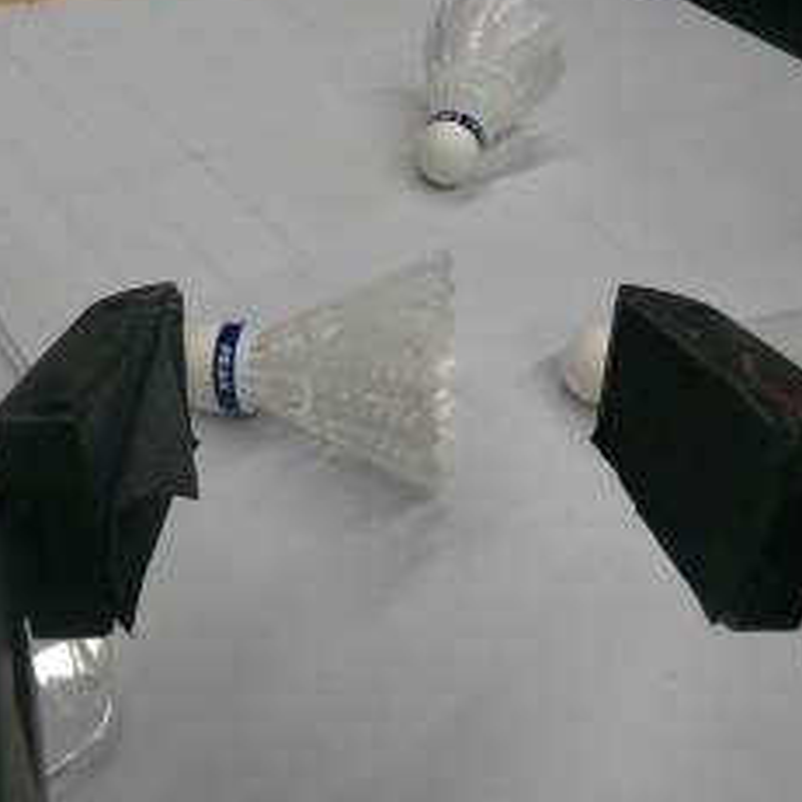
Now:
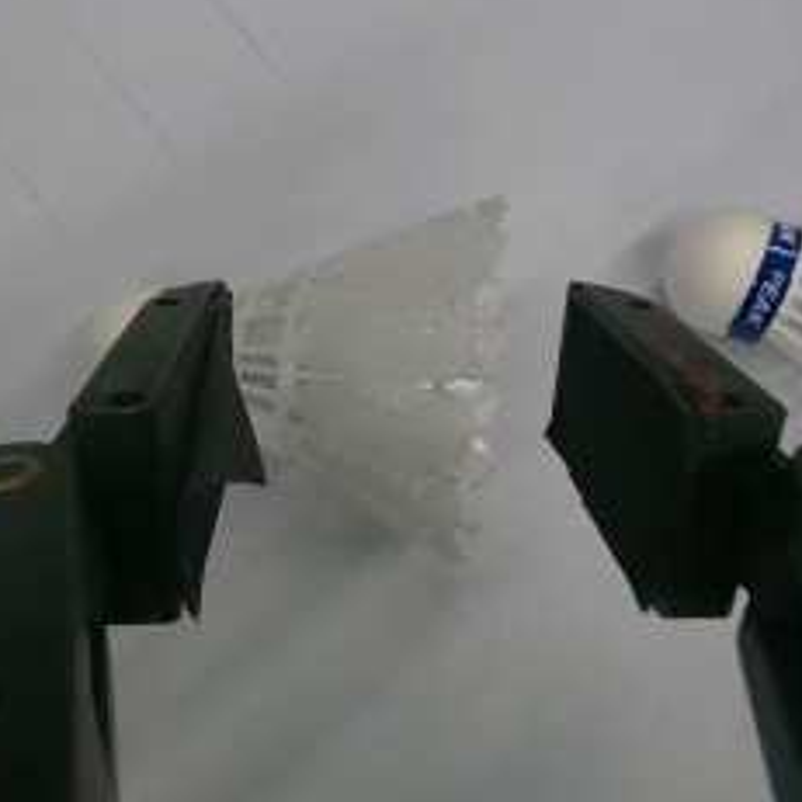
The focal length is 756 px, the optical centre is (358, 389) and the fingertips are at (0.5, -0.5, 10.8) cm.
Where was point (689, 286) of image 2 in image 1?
[578, 375]
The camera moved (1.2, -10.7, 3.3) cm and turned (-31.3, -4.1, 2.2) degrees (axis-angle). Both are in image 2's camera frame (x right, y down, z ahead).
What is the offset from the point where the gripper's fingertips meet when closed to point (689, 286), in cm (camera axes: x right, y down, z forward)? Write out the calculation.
Same point in image 1: (578, 375)
Lens distortion: small
With the camera's turn undone = (578, 375) rotated by (31.3, 4.1, -2.2) degrees = (678, -110)
Disparity in y = -110 − 286 = -396 px
Pixels from centre = -110 − 389 = -499 px
Depth = (focal length × move down − pixels from centre × move ahead) ÷ disparity = (756 × (-10.7) − (-499) × 3.3) ÷ (-396) = (-8089.2 − (-1646.7)) ÷ (-396) = -6442.5 ÷ (-396) = 16.3 cm
Right of the camera = (x − centre x) × depth ÷ focal length = (689 − 358) × 16.3 ÷ 756 = 7.1 cm
Down from the camera = (y − centre y) × depth ÷ focal length = (286 − 389) × 16.3 ÷ 756 = -2.2 cm
From the fingertips = (right, down, depth) − fingertips = (7.1, -2.2, 16.3) − (0.5, -0.5, 10.8) = (6.6, -1.7, 5.5) cm
Between the fingers? no
